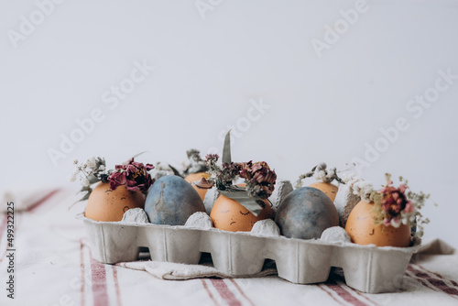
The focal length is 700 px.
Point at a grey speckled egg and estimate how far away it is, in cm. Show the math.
Location: (306, 213)
Edge pixels: (275, 220), (334, 208)
Size in the image = √((334 - 275)² + (220 - 208)²) = 60 px
True size ≈ 4.3 cm
Depth = focal length · true size / size in the image = 700 · 4.3 / 60 = 50.2 cm
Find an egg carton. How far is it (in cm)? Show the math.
Location: (251, 252)
Edge pixels: (89, 235), (405, 268)
Size in the image = √((405 - 89)² + (268 - 235)²) = 318 px
True size ≈ 22.7 cm
Depth = focal length · true size / size in the image = 700 · 22.7 / 318 = 50.0 cm
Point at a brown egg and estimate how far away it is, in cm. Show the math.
Location: (373, 231)
Edge pixels: (348, 218), (409, 244)
Size in the image = √((409 - 348)² + (244 - 218)²) = 66 px
True size ≈ 4.5 cm
Depth = focal length · true size / size in the image = 700 · 4.5 / 66 = 47.7 cm
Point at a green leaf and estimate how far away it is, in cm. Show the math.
Location: (226, 148)
Edge pixels: (225, 162), (229, 130)
Size in the image = √((229 - 225)² + (162 - 130)²) = 32 px
True size ≈ 2.4 cm
Depth = focal length · true size / size in the image = 700 · 2.4 / 32 = 52.5 cm
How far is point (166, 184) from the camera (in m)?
0.528
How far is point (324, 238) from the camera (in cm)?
47.6
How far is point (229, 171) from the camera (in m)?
0.507
